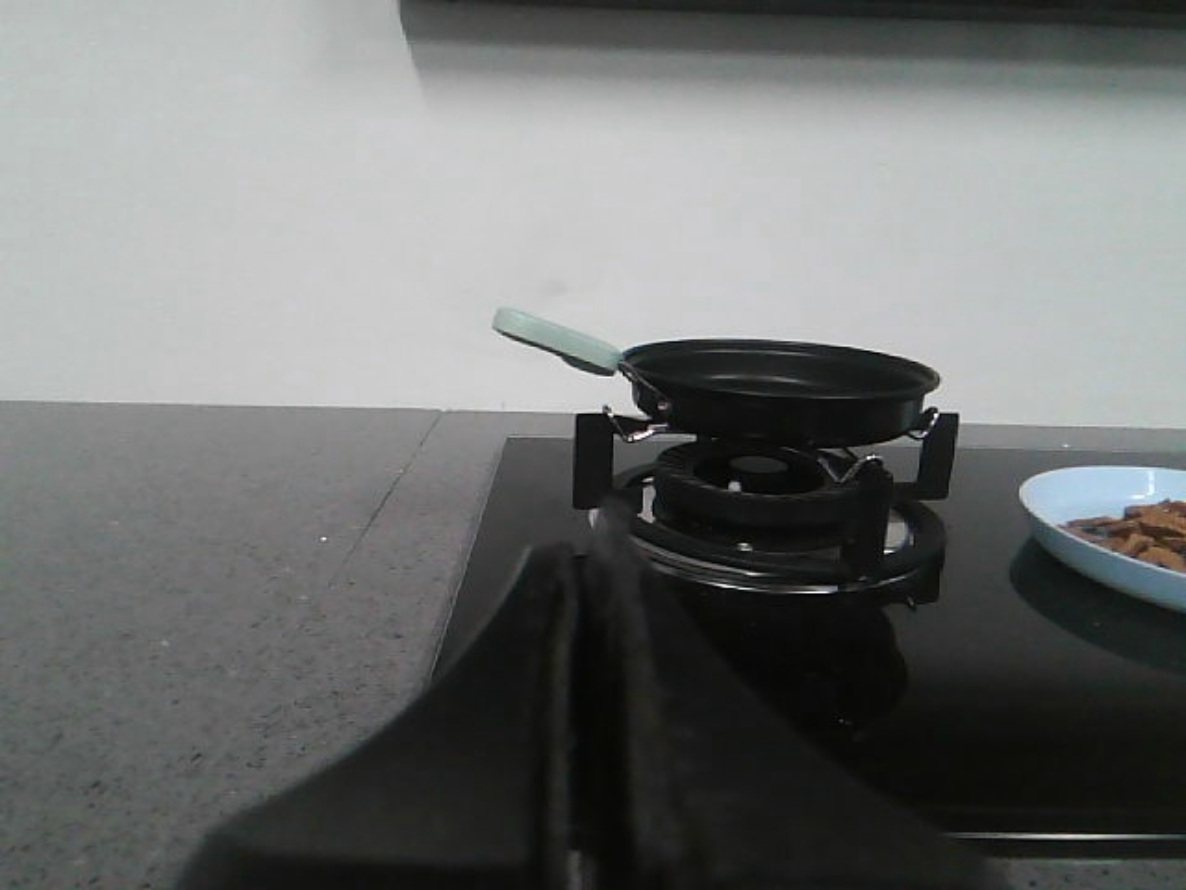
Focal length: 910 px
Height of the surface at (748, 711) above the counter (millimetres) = 134
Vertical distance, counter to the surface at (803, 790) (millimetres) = 137
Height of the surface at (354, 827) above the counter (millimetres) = 141
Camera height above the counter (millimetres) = 179
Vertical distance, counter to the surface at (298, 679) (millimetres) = 0
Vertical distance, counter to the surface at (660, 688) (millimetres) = 135
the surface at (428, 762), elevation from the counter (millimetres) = 138
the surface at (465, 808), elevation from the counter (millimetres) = 140
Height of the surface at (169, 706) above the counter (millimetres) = 0
